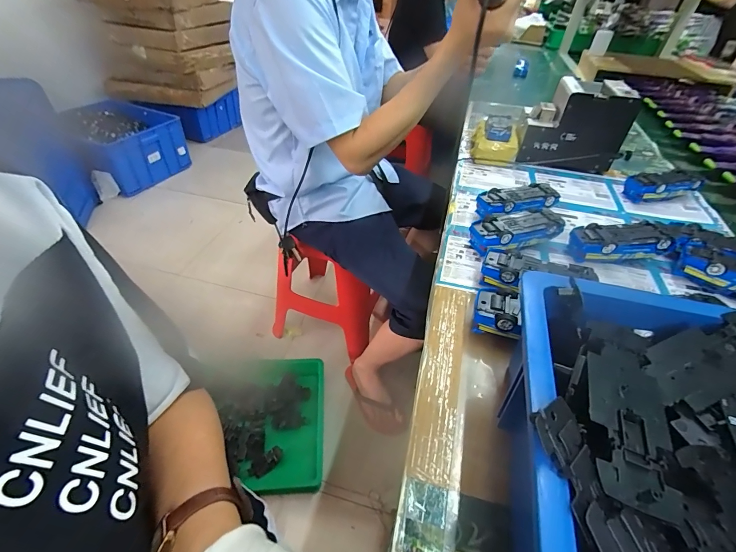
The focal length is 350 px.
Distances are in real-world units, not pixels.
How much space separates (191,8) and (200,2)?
0.274 feet

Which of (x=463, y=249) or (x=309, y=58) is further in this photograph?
(x=309, y=58)

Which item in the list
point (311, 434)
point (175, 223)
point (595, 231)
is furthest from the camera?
point (175, 223)

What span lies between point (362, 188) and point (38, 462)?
800 mm

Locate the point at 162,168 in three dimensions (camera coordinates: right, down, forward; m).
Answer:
(-1.197, -0.629, 2.034)

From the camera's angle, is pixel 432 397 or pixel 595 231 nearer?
pixel 432 397

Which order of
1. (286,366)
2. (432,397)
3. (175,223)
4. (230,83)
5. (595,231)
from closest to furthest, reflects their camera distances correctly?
(432,397) < (595,231) < (286,366) < (175,223) < (230,83)

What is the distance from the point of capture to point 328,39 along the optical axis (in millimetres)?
594

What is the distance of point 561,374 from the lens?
0.242 metres

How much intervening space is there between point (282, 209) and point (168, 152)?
1619mm

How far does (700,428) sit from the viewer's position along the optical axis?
9.47 inches

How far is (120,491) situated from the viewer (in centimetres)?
20.5

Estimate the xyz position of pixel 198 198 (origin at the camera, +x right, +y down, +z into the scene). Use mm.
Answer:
(-949, -436, 1950)

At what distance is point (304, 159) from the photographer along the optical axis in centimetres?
76.8

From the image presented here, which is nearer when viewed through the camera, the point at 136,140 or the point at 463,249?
the point at 463,249

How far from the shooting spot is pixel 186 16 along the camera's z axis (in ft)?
6.970

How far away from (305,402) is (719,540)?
99.1cm

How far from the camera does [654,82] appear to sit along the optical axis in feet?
4.207

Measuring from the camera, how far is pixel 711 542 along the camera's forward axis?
0.179m

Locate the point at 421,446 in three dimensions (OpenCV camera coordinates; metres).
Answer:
(0.047, 0.150, 0.307)

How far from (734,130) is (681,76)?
51.4 centimetres

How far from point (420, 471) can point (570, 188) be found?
61.3cm

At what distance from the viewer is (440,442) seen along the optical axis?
1.015ft
